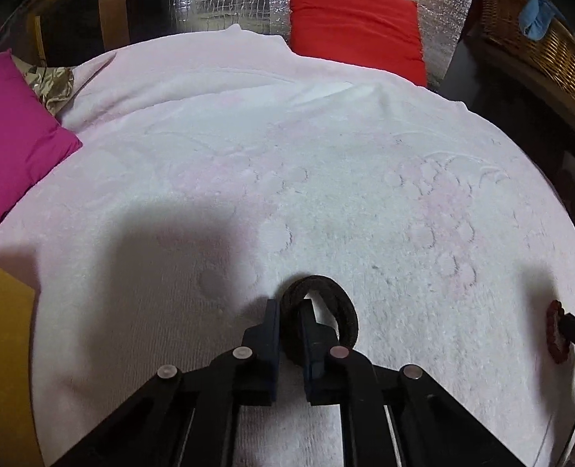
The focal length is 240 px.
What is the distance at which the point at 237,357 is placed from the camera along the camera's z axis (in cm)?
7.3

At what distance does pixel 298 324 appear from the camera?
0.353 ft

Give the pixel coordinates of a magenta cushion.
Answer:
(8,141)

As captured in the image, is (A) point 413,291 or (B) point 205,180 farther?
(B) point 205,180

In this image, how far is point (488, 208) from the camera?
0.18 meters

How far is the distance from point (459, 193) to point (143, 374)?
27.1 cm

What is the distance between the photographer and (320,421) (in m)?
0.09

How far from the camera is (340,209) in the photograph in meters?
0.15

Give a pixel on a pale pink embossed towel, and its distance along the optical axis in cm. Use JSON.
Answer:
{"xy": [285, 152], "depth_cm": 18.8}

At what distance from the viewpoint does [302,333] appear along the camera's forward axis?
9.3 cm

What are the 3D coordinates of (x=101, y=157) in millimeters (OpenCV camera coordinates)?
(-196, -84, 190)

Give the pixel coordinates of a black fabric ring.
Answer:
[334,301]

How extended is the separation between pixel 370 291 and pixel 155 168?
0.18 m

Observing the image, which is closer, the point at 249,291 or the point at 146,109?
the point at 249,291

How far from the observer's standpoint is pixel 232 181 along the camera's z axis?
0.16 meters

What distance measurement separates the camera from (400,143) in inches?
8.58

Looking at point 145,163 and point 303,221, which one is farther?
point 145,163

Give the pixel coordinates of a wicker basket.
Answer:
[539, 42]

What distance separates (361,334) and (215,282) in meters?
0.08

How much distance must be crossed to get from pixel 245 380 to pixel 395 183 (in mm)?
173

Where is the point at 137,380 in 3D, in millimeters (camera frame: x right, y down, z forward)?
(-73, 70, 84)

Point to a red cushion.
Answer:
(356, 27)
